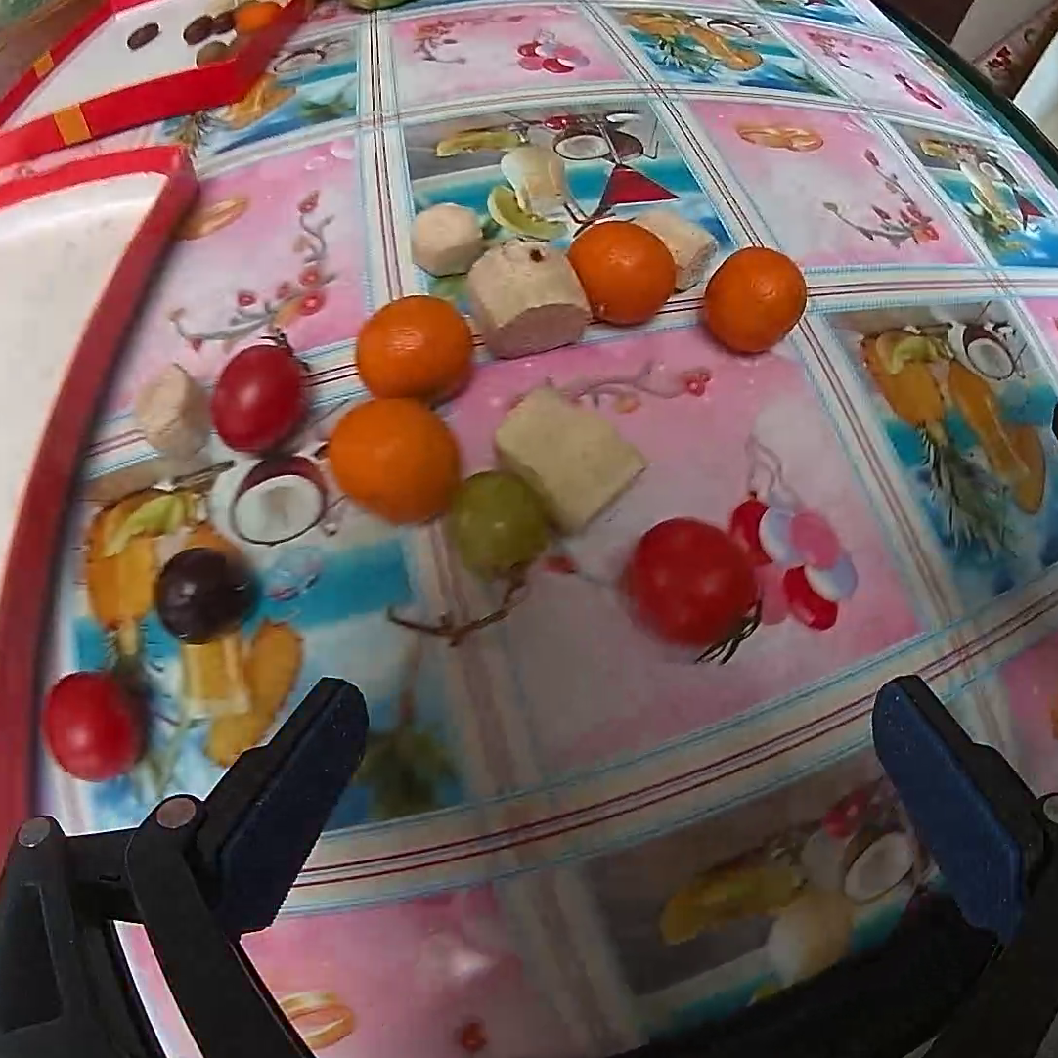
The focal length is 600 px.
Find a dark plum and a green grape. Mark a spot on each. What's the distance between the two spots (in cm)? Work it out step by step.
Dark plum: pixel (203, 595), depth ≈ 12.9 cm
Green grape: pixel (500, 523), depth ≈ 14.8 cm
Gap in the image plane ≈ 8.1 cm
Depth gap = 14.8 − 12.9 = 1.9 cm
Straight-line distance = √(gap in the image plane² + depth gap²) = √(8.1² + 1.9²) = 8.3 cm
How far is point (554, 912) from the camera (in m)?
0.129
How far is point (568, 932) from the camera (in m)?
0.127
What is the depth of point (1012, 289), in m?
0.258
